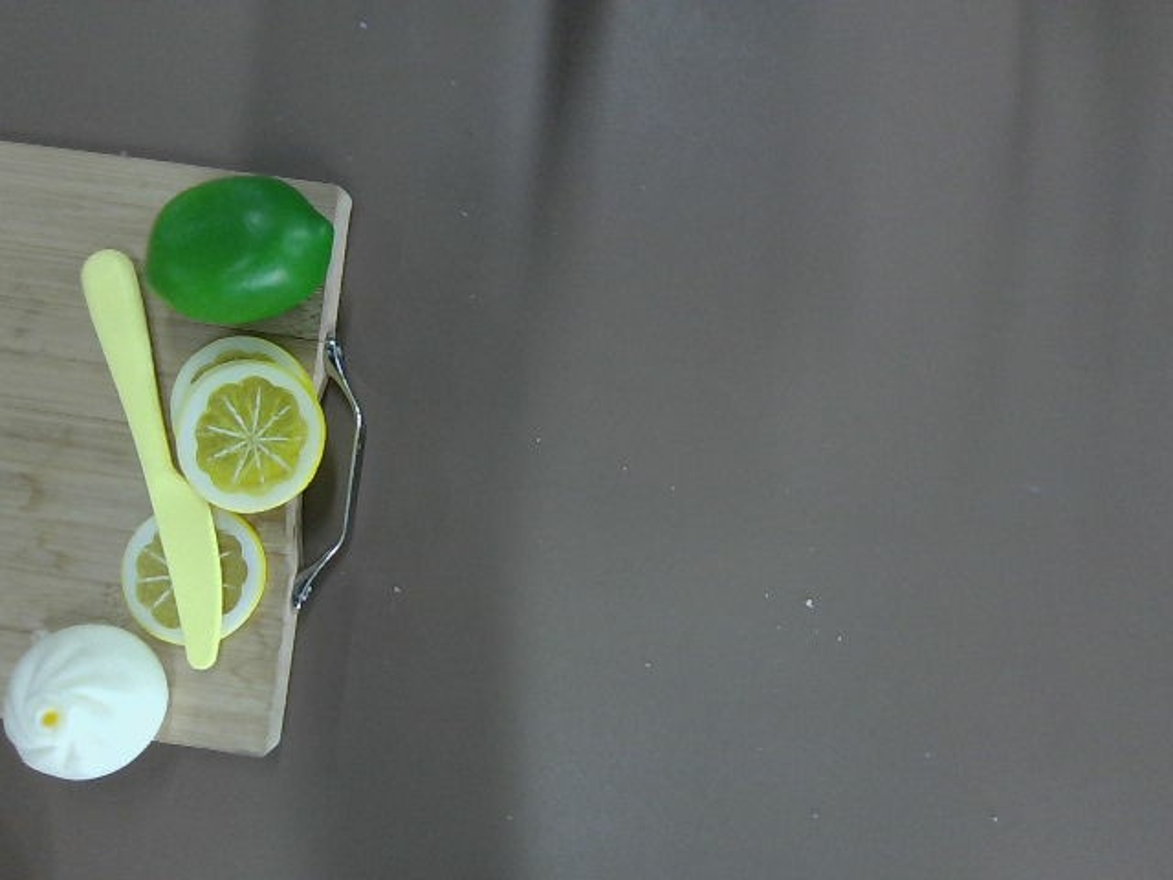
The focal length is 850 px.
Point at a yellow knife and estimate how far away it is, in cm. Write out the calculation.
Location: (107, 274)
Endpoints: (104, 252), (217, 650)
Span in pixels = √((217 − 104)² + (650 − 252)²) = 414 px
Physical span ≈ 16.7 cm
Distance from the camera = focal length × physical span ÷ span in pixels = 850 × 16.7 ÷ 414 = 34.3 cm
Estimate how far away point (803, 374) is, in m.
0.36
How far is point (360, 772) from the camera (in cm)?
36.6
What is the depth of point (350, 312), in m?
0.36
